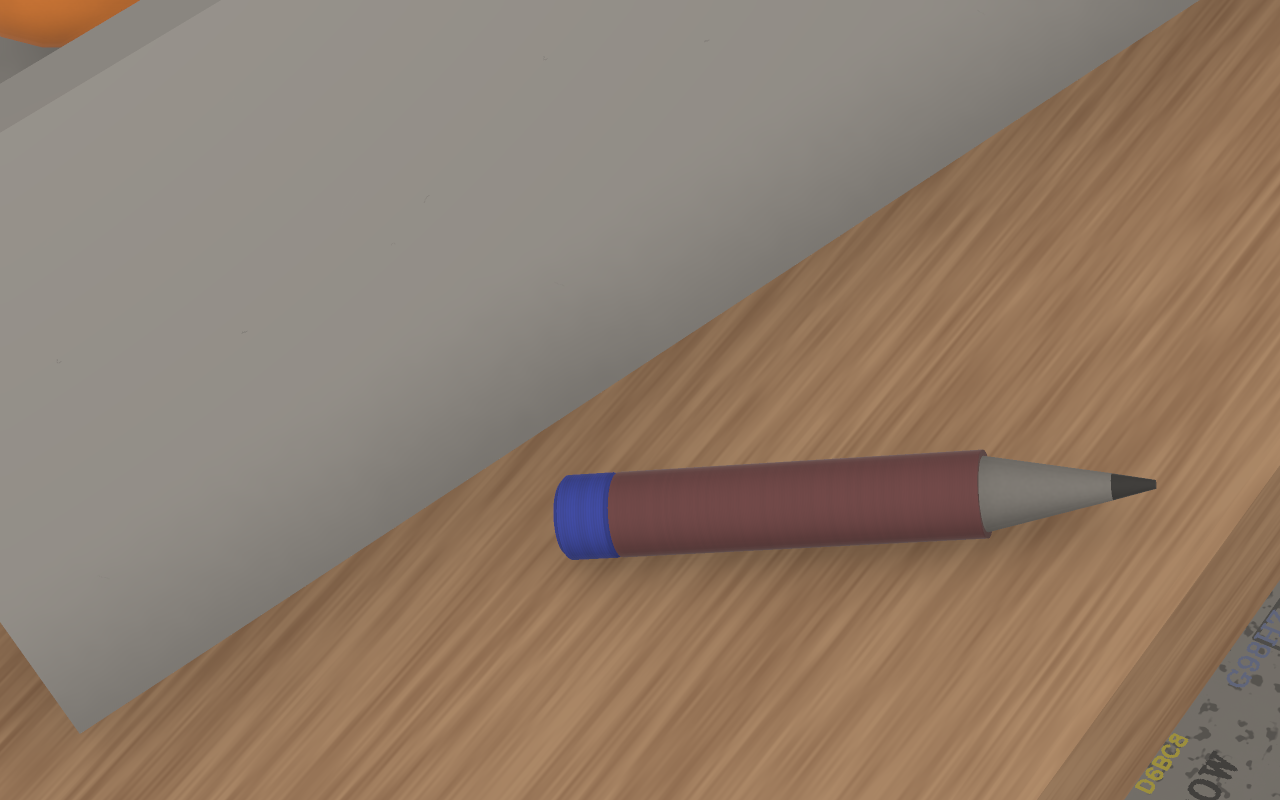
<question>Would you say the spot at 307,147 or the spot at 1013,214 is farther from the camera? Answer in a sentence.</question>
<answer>The spot at 1013,214 is deeper.</answer>
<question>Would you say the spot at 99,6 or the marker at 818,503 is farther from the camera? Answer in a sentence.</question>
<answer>The spot at 99,6 is deeper.</answer>
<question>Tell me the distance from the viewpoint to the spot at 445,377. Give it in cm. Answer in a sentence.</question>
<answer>It's about 49.9 cm away.</answer>
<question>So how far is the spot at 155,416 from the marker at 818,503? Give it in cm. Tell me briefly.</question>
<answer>11.5 cm or so.</answer>
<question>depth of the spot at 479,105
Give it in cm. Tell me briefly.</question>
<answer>Depth: 46.9 cm.</answer>
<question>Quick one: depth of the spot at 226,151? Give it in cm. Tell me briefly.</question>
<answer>44.7 cm, roughly.</answer>
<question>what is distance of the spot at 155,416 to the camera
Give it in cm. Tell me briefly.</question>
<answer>Somewhere near 46.9 cm.</answer>
